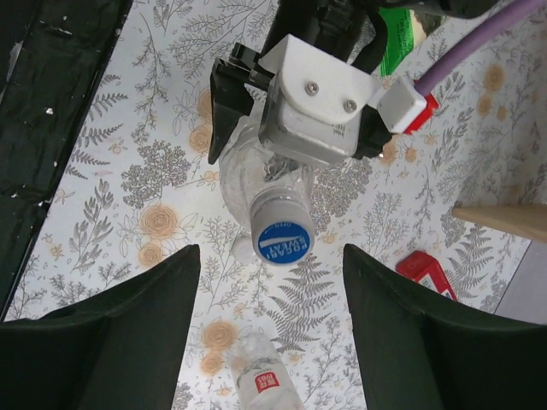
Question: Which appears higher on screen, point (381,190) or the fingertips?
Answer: Point (381,190).

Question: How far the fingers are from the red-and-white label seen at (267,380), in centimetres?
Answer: Approx. 27.6 centimetres.

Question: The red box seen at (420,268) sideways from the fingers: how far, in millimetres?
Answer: Right 210 millimetres.

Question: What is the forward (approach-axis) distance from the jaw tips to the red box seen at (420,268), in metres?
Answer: Approx. 0.161 metres.

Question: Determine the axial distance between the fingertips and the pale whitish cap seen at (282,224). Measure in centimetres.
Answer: Approx. 1.0 centimetres.

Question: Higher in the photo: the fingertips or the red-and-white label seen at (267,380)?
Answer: The fingertips.

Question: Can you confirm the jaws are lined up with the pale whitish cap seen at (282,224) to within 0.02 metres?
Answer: Yes.

